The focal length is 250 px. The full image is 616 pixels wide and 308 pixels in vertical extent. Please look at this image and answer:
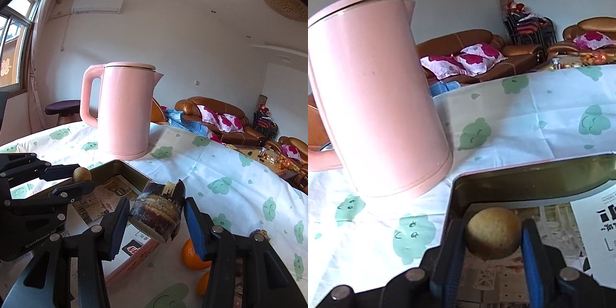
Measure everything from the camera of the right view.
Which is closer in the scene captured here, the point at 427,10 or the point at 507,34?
the point at 427,10

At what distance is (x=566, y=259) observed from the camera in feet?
0.530

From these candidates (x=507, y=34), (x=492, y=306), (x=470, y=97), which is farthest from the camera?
(x=507, y=34)

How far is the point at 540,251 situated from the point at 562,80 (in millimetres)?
351

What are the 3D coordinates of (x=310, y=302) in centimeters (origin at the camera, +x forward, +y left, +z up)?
(17.2, 14.7, -13.3)

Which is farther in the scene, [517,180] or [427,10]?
[427,10]

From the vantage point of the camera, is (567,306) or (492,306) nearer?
(567,306)

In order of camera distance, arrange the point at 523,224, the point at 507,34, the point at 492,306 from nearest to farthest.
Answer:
the point at 523,224 → the point at 492,306 → the point at 507,34

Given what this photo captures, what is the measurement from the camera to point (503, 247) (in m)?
0.104

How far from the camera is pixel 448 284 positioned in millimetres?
75

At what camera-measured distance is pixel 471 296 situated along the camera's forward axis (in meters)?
0.156

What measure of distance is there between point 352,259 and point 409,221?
73mm

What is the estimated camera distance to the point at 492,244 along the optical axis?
0.341ft

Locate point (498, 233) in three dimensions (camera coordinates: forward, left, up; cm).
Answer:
(10.5, -1.5, -3.5)

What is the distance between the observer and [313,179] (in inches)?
13.22

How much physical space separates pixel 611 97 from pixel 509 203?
267mm

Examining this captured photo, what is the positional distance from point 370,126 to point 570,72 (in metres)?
0.320

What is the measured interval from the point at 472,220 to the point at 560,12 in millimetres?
4542

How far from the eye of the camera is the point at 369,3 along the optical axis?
198mm

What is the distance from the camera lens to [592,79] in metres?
0.360

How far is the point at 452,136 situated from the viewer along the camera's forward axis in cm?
38.0

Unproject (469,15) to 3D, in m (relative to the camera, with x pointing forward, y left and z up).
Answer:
(3.459, -0.065, 2.133)

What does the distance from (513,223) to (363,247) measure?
7.10 inches
